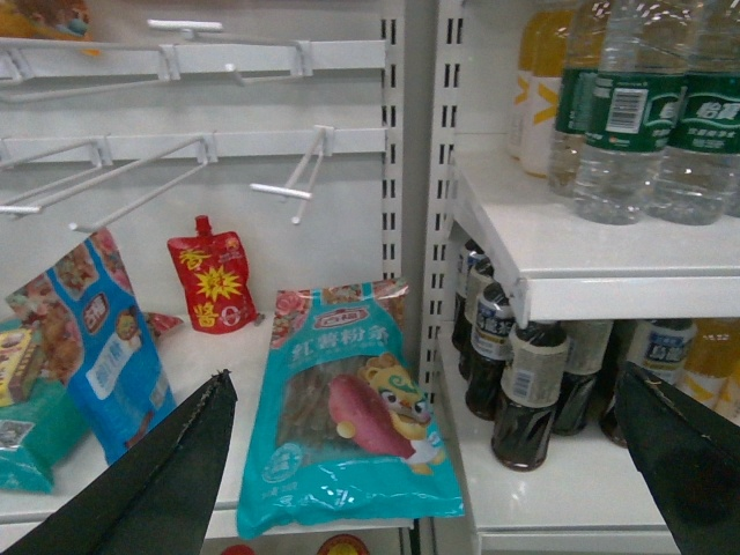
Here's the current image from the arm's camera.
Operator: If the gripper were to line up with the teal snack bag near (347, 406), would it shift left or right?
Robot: Left.
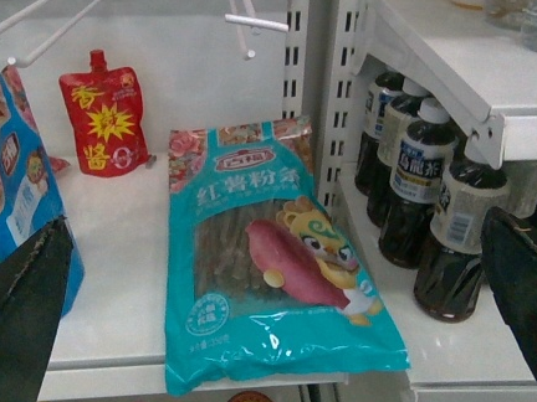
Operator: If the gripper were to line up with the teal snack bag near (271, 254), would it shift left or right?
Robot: Right.
